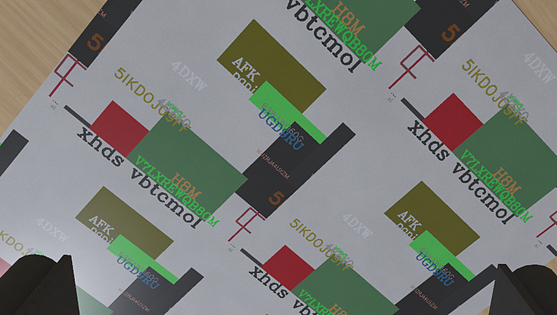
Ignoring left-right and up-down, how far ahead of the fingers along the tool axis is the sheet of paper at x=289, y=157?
approx. 10.5 centimeters

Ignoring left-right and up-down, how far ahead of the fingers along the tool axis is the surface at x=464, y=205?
approx. 10.5 centimeters

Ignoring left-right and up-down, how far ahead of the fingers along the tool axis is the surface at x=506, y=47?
approx. 10.4 centimeters

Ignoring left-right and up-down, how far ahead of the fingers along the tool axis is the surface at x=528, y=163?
approx. 10.5 centimeters

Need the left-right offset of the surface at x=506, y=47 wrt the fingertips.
right: 8.3 centimeters

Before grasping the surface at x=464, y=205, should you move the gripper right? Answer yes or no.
yes

